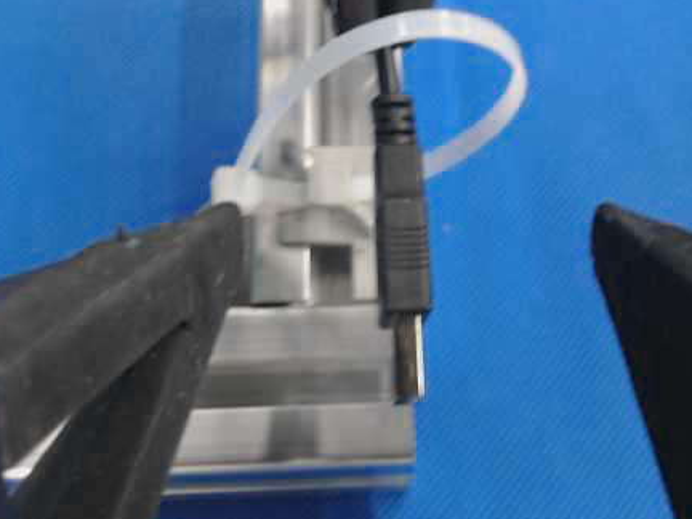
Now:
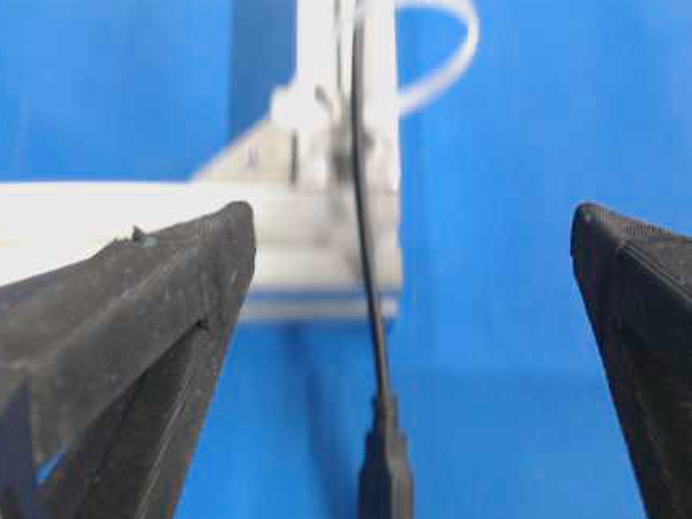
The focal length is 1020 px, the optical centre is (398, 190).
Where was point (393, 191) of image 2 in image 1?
hidden
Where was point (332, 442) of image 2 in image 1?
out of view
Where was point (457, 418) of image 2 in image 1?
out of view
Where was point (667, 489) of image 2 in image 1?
on the gripper
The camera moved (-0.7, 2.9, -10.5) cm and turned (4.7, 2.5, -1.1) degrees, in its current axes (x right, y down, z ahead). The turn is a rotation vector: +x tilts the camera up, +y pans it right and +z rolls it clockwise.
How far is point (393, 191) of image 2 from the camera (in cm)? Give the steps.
Match in image 1: hidden, so can't triangulate
Depth ≈ 29.2 cm
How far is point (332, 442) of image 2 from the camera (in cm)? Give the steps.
Match in image 1: out of view, so can't triangulate
Depth ≈ 28.1 cm
